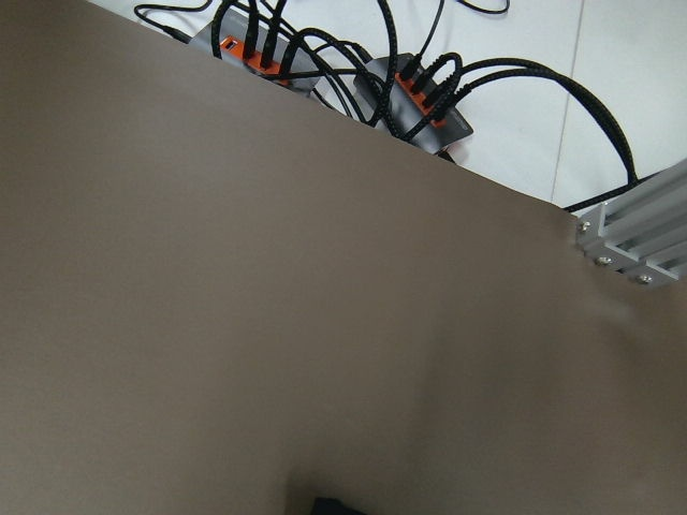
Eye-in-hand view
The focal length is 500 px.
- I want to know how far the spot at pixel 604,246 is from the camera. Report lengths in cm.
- 32.0 centimeters
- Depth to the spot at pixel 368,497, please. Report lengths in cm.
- 25.5 centimeters
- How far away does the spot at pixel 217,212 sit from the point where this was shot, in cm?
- 28.5 centimeters
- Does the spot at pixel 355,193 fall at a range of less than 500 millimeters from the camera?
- yes
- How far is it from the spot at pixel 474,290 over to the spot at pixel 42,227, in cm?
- 24.6 centimeters
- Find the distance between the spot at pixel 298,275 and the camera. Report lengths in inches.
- 11.2 inches
